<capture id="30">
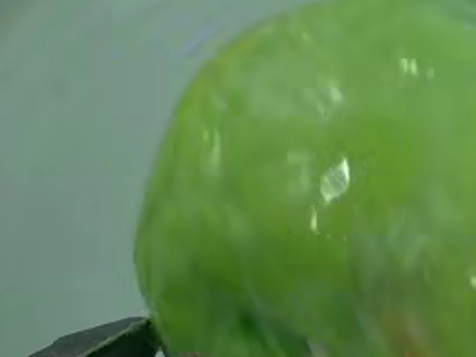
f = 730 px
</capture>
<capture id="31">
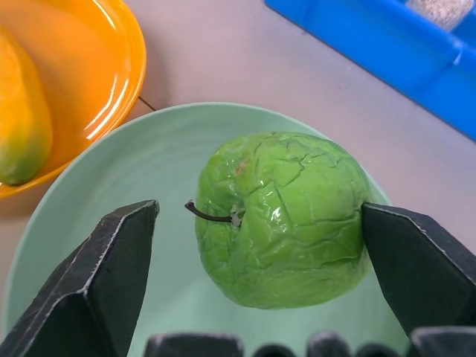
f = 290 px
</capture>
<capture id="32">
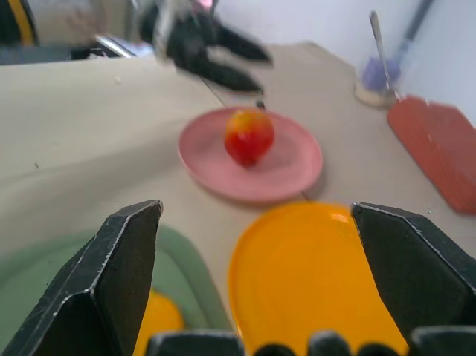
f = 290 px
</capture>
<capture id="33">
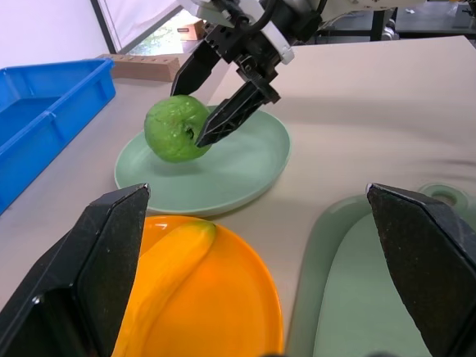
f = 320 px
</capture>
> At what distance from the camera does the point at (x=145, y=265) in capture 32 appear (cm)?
8.2 centimetres
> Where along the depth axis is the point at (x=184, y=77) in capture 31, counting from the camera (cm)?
22.0 centimetres
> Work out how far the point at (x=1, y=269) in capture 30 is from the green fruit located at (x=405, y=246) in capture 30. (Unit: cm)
7.9 centimetres
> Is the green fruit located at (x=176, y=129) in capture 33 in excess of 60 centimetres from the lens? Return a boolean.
False
